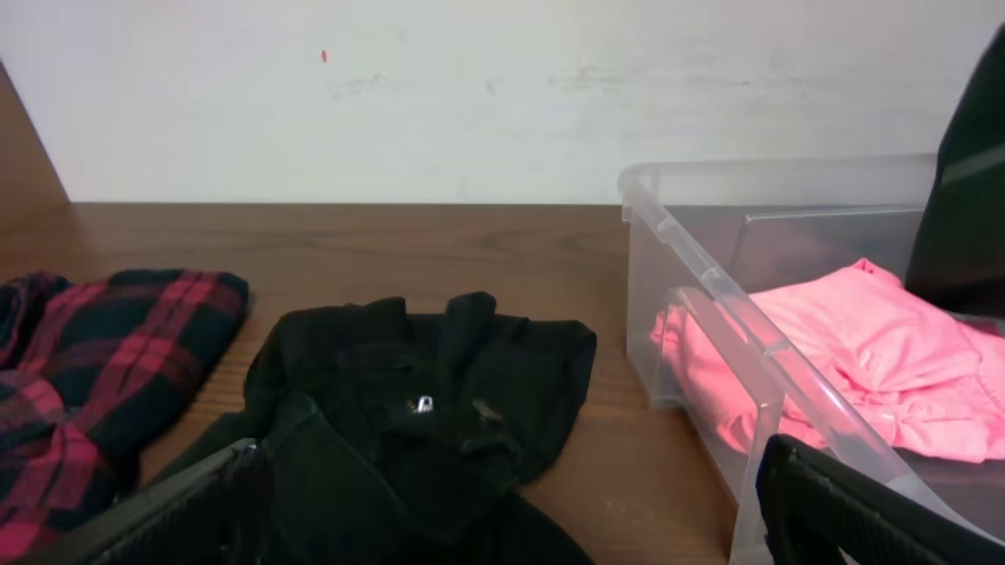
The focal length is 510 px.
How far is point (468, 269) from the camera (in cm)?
47.8
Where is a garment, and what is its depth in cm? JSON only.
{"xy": [410, 413], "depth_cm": 23.9}
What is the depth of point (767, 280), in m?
0.36
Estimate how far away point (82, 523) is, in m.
0.23
